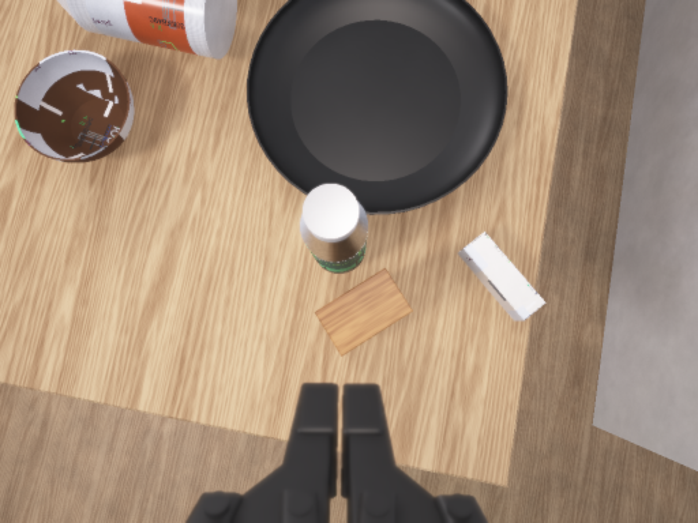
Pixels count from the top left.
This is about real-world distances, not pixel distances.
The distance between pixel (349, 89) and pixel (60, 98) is 9.3 in.
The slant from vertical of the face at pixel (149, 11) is 44°.
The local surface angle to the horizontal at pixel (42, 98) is 62°.
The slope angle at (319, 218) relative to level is 0°.
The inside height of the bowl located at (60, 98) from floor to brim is 1.4 in.
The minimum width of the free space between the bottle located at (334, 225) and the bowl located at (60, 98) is 6.3 in.
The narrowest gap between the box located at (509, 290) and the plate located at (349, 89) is 1.5 in.
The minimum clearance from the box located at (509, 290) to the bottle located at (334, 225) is 2.9 in.
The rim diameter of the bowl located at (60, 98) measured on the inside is 3.3 in.
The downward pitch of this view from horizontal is 83°.
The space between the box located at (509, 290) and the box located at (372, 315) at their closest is 2.5 in.
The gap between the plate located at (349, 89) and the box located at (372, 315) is 1.9 in.
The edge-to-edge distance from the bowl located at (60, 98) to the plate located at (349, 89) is 3.4 in.
